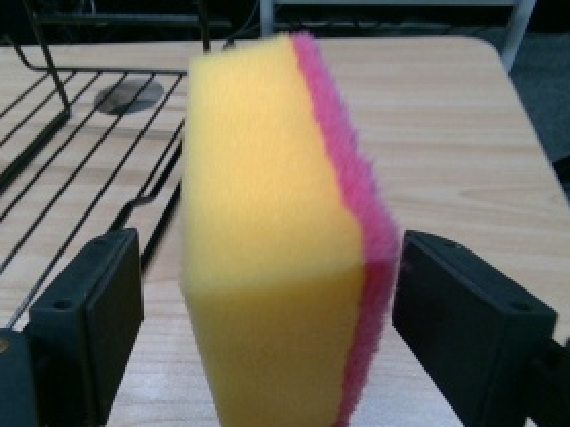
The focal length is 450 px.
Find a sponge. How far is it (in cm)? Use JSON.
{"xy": [292, 239], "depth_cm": 6.0}
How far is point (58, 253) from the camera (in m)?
0.21
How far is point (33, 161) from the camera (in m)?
0.27
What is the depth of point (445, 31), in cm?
163.5
